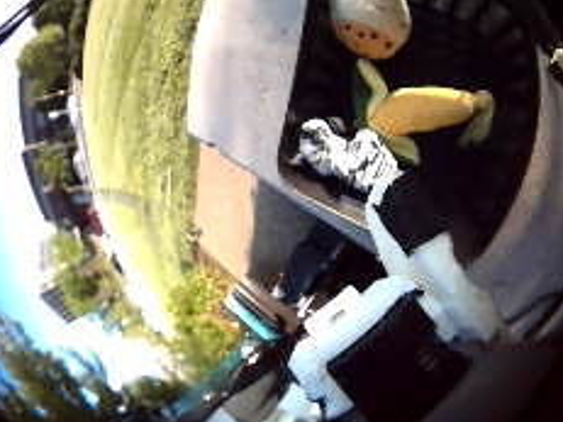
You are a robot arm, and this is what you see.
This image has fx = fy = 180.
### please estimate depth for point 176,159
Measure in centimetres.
155.9

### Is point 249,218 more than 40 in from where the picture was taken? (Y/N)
Y

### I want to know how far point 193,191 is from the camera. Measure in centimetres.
168.7

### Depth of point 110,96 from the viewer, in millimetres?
2081

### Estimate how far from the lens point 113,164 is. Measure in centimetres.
317.0

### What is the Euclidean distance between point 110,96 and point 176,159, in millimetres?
2673

